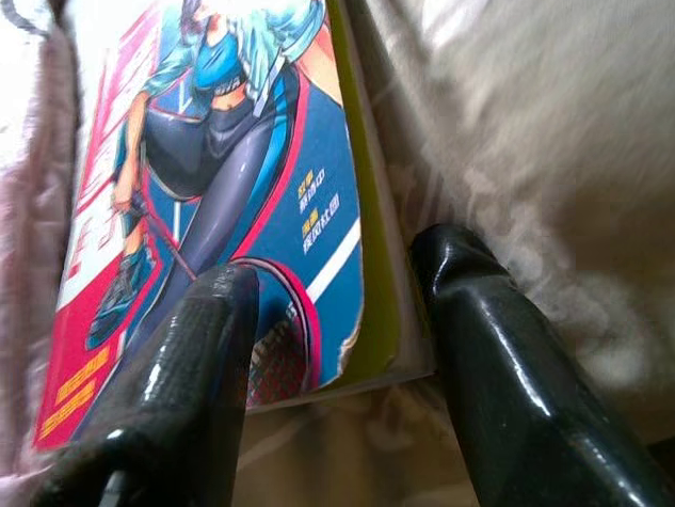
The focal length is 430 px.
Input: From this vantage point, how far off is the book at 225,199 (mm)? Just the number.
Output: 134
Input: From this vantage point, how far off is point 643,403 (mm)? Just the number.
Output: 73
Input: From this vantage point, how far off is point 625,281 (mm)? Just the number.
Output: 72
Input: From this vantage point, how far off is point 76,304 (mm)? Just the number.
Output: 170
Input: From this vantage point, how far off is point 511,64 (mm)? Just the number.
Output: 82
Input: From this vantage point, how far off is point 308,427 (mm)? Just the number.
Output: 106
